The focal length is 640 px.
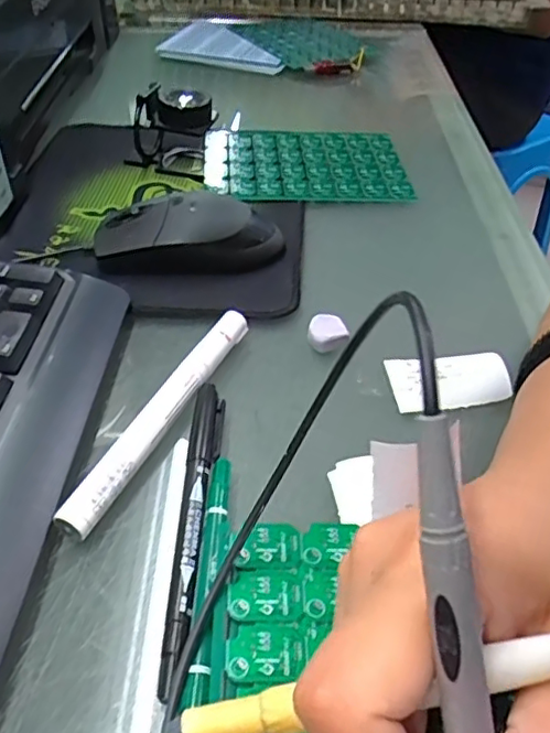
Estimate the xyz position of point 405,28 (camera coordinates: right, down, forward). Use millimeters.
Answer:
(153, -398, 747)

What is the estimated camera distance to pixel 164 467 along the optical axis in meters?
0.277

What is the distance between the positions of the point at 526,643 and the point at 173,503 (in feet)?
0.500

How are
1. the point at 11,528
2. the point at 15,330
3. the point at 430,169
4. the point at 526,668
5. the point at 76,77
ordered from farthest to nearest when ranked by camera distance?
the point at 76,77, the point at 430,169, the point at 15,330, the point at 11,528, the point at 526,668

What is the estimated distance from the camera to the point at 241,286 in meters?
0.380

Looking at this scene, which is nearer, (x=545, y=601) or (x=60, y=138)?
(x=545, y=601)

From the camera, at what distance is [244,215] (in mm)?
386

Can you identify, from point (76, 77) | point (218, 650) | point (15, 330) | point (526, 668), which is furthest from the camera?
point (76, 77)

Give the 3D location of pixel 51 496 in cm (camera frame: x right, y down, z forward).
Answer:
(-9.0, 5.2, 25.5)

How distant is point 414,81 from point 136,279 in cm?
41.4

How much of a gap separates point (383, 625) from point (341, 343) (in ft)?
0.701

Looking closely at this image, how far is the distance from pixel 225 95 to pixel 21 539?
0.588 m

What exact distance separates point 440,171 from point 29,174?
31.2 cm

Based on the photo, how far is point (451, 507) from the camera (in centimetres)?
12.8

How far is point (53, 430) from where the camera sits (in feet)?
0.917

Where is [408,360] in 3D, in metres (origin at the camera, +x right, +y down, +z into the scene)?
(0.069, -0.003, 0.332)

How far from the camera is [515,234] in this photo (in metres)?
0.431

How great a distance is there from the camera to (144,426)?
11.19 inches

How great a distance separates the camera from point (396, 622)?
0.447ft

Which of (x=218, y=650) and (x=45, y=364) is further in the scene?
(x=45, y=364)

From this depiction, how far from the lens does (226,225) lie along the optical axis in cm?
37.6

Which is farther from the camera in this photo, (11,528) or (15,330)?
(15,330)

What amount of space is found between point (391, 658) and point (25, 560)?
0.156 metres
